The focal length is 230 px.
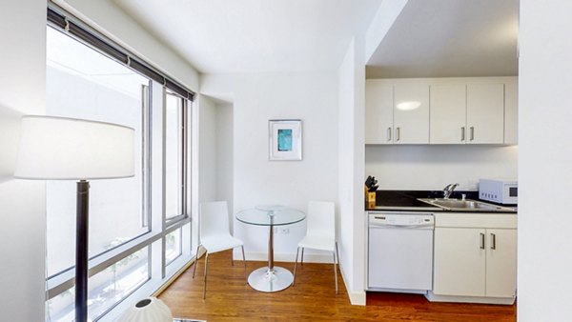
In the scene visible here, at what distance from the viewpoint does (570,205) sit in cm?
43

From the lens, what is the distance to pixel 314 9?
175 cm

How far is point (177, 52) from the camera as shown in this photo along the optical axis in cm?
250

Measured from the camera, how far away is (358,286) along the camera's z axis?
215cm

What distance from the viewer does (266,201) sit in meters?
3.02

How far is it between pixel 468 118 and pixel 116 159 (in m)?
3.03

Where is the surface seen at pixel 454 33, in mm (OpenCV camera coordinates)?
(1181, -893, 1628)

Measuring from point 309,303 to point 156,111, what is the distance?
243 cm

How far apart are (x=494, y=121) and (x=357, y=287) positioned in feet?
7.15

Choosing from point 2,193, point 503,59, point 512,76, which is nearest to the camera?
point 2,193

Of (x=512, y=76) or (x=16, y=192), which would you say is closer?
(x=16, y=192)

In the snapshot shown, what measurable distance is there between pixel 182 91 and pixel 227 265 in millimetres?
2197

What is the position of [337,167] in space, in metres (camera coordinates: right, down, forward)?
(0.65, 0.08, 2.96)

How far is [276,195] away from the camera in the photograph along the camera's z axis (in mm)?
3020

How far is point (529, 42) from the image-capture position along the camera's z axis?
1.62 feet

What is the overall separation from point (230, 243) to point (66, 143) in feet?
6.24

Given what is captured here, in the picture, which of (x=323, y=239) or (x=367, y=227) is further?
(x=323, y=239)

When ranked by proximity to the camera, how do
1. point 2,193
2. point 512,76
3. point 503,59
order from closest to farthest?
point 2,193 < point 503,59 < point 512,76

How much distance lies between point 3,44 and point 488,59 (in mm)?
3168

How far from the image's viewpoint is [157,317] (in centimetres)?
101

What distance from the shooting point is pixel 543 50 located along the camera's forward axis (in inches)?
18.1

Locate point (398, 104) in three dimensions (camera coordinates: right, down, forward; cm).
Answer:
(119, -60, 245)
